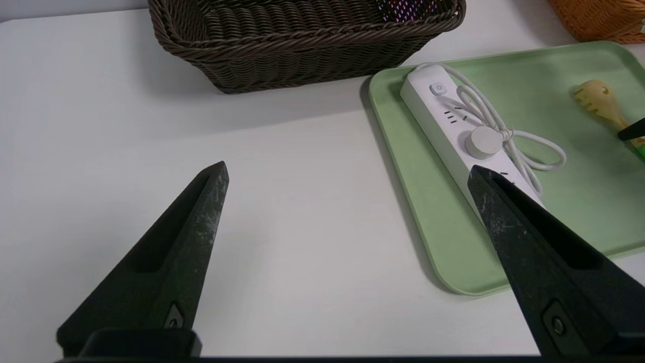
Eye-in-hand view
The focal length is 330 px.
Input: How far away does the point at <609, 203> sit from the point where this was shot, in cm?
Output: Somewhere near 34.8 cm.
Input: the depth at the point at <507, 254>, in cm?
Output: Looks like 10.1 cm.
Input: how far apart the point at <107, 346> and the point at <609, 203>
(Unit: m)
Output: It comes to 0.456 m.
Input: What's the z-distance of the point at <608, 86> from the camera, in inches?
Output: 15.6 in, roughly.
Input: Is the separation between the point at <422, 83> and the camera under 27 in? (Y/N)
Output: Y
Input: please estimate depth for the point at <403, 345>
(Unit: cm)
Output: 27.7 cm from the camera.
